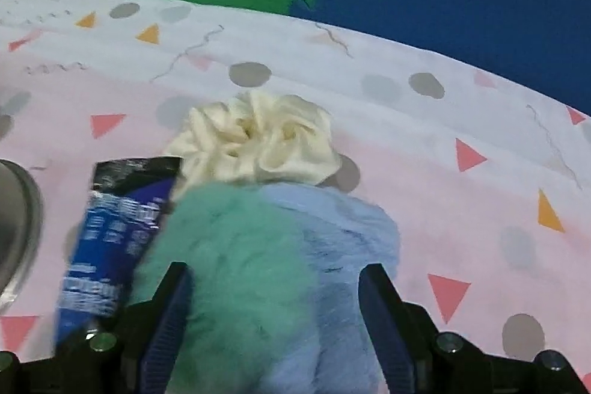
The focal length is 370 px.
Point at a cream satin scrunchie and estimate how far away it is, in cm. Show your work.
Location: (260, 136)
Opposite edges: (166, 149), (330, 133)
Size in the image = sqrt((330 - 166)^2 + (149 - 133)^2) = 165 px
Actual size ≈ 8.9 cm
Depth = focal length * actual size / size in the image = 370 * 8.9 / 165 = 20.0 cm
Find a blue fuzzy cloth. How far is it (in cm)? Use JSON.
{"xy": [323, 386], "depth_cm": 11.0}
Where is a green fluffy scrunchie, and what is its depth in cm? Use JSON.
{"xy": [226, 337], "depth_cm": 11.2}
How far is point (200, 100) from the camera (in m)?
0.247
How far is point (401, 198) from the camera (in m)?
0.205
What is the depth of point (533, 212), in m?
0.203
